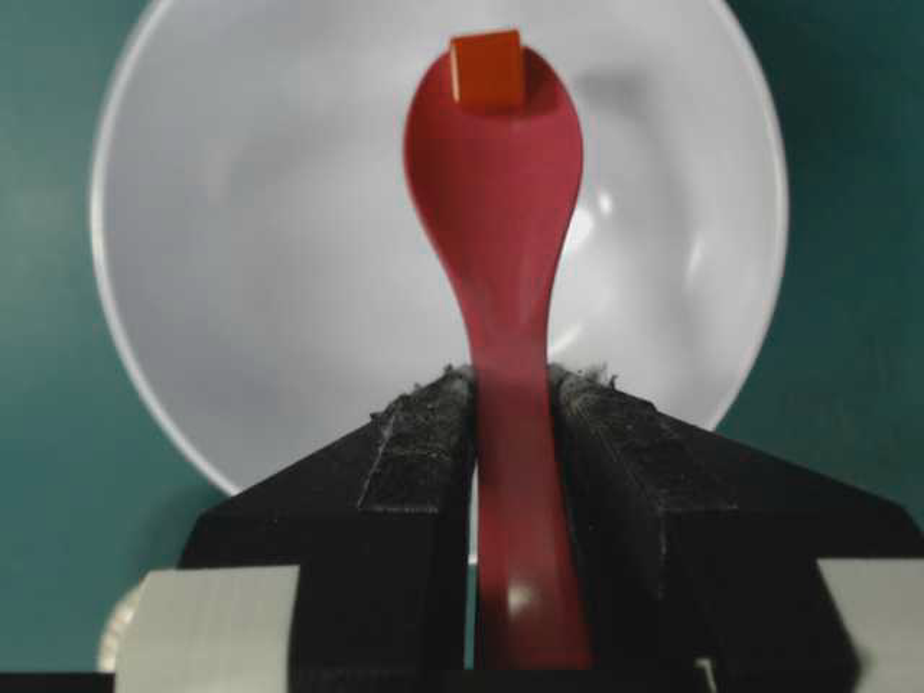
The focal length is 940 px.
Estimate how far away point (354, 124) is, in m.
0.254
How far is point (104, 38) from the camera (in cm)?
28.0
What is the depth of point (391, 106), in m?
0.252
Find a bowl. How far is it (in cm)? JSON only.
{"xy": [262, 260], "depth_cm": 25.0}
